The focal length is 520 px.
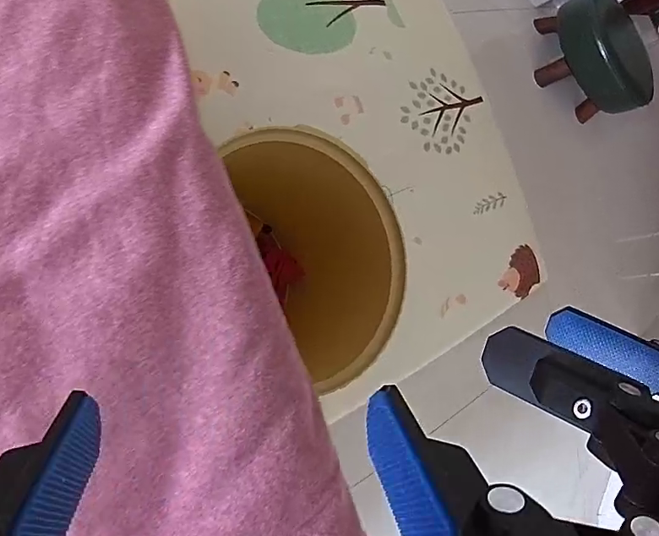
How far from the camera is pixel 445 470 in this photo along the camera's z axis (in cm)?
9.0

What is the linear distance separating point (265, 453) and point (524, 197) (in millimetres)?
1059

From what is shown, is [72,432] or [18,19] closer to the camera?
[72,432]

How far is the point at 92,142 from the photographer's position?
0.212 meters

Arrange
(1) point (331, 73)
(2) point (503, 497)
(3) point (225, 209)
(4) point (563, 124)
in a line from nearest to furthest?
(2) point (503, 497)
(3) point (225, 209)
(1) point (331, 73)
(4) point (563, 124)

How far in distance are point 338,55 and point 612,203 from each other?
3.262 feet

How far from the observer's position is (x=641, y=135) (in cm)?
159.3

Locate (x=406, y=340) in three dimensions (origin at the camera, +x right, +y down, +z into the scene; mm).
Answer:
(143, 130, 938)

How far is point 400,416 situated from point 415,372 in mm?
866

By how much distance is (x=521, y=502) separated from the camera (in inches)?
3.09

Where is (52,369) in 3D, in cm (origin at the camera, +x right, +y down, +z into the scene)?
(-11.4, 4.3, 19.1)

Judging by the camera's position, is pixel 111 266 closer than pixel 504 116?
Yes

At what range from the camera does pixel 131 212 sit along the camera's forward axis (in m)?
0.216

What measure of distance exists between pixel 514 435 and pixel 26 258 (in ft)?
3.751

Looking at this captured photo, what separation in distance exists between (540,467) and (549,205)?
644 millimetres

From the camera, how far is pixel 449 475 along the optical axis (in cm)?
8.9

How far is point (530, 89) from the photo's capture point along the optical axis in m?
1.238

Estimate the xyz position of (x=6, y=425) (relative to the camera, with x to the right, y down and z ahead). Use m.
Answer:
(-0.131, 0.067, 0.178)

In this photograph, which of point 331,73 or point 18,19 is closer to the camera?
point 18,19

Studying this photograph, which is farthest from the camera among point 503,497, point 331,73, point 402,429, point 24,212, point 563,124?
point 563,124

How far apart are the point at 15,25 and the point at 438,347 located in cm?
89.7

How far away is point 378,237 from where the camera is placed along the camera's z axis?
620mm

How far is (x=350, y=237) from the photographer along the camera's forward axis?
663 millimetres
